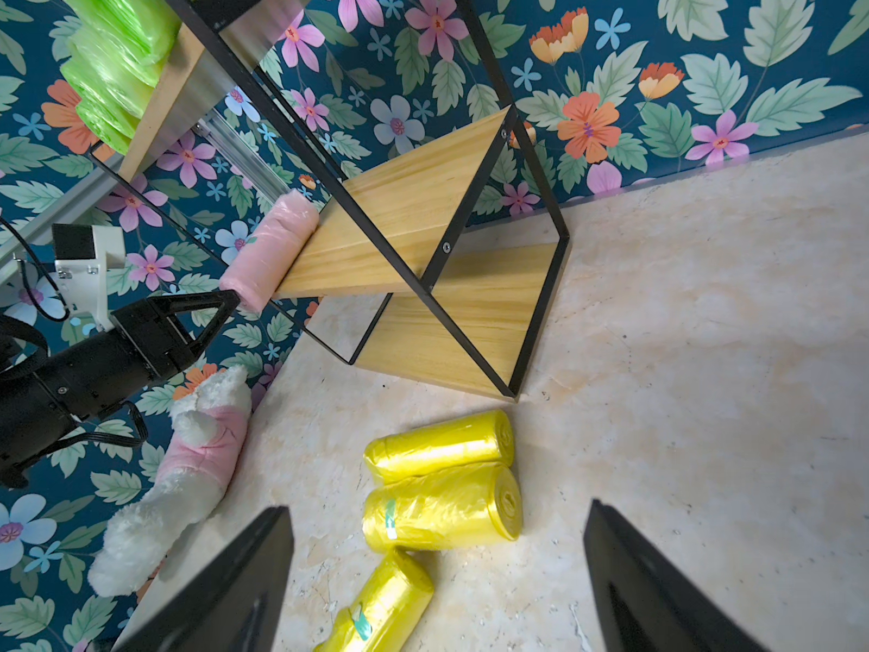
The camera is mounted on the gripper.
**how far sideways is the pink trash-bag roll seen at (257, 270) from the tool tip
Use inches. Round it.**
left 7 in

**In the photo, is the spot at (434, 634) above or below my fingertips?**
below

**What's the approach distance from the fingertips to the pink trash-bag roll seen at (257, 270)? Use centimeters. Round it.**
30 cm

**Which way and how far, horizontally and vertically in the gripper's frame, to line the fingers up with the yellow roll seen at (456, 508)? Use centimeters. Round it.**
right 2 cm, down 16 cm

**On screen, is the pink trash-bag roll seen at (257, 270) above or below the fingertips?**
above

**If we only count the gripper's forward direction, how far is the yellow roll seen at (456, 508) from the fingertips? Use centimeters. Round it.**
13 cm

